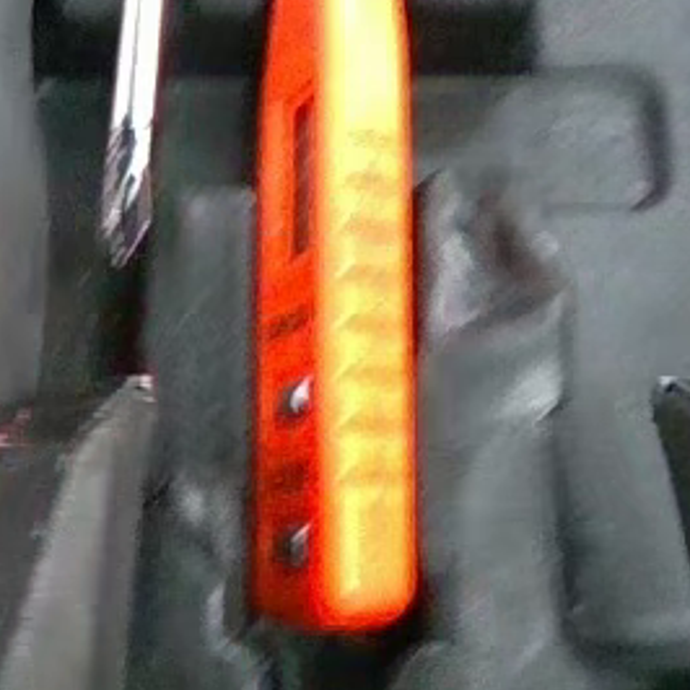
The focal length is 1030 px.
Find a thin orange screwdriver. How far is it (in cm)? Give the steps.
Position in the image: (341, 201)
Endpoints: (258, 184), (413, 184)
Size in the image = 413 - 258 = 155 px
Actual size ≈ 1.7 cm
Distance from the camera = focal length * actual size / size in the image = 1030 * 1.7 / 155 = 11.3 cm
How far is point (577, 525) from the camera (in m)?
0.110
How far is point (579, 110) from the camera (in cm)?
12.7
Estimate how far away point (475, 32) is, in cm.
12.3
